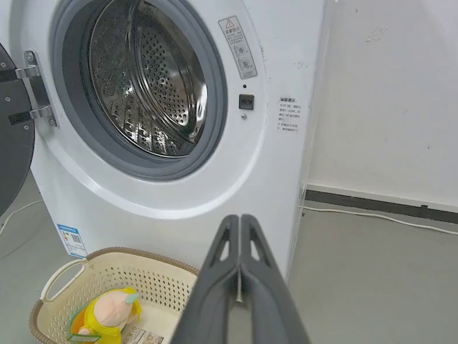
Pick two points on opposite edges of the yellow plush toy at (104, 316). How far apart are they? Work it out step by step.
Physical size ≈ 8.0 cm
Opposite edges: (88, 304), (121, 329)
Apparent size = sqrt((121 - 88)^2 + (329 - 304)^2) = 41 px
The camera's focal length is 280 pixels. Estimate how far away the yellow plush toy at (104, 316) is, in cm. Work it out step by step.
Distance = focal length * physical size / apparent size = 280 * 8.0 / 41 = 54.6 cm
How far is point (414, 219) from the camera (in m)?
0.95
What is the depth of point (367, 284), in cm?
74.2
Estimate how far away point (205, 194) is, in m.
0.54
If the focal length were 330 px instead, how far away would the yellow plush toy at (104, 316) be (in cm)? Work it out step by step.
Distance = focal length * physical size / apparent size = 330 * 8.0 / 41 = 64.4 cm
